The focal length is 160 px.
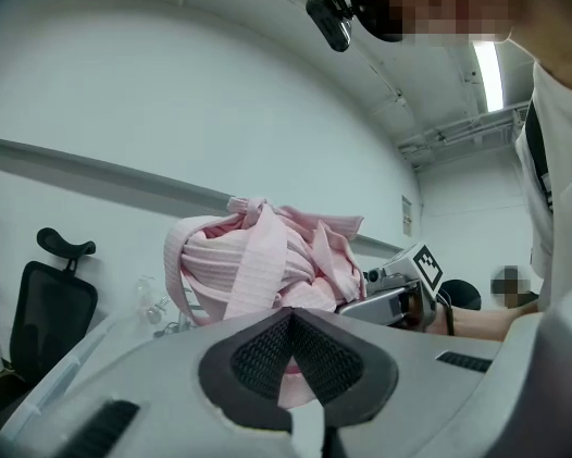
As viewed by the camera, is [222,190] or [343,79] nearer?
[222,190]

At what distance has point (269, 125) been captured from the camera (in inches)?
37.00

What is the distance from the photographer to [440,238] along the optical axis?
192.7cm

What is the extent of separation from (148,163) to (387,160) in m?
2.311

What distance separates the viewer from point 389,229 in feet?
5.344

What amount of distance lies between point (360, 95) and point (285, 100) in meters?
1.149

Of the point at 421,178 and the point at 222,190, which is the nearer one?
the point at 222,190

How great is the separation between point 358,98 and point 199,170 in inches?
76.83

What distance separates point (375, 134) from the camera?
1.702m

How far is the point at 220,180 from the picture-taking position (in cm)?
77.1

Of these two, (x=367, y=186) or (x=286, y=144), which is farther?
(x=367, y=186)

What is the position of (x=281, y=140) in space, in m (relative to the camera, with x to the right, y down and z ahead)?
(-0.033, -0.565, 0.982)

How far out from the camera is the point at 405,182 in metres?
2.027

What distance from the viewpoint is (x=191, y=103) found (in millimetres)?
696

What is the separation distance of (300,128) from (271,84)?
40.8 cm

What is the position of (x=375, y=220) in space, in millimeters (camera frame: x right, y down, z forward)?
(872, -85, 1480)

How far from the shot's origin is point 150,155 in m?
0.600
